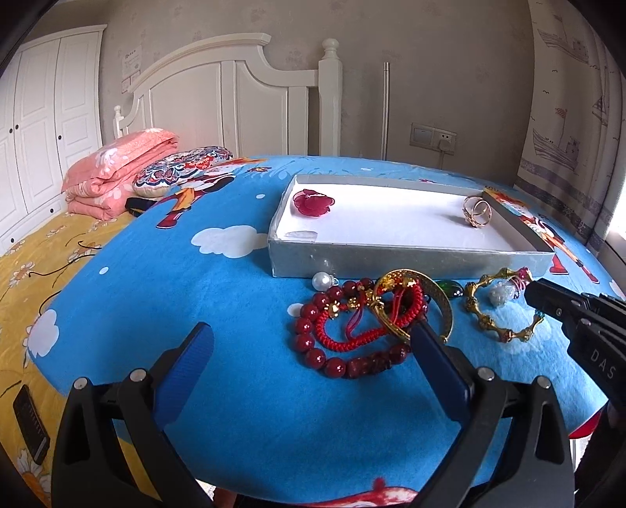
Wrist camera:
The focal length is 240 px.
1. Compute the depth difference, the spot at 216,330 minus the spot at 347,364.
Looks like 2.5 cm.
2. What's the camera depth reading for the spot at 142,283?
Maybe 17.4 cm.
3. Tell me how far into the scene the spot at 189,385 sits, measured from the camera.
Looks like 7.9 cm.
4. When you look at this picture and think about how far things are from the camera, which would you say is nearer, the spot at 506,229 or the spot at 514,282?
The spot at 514,282.
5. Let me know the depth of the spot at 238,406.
10.0 cm.
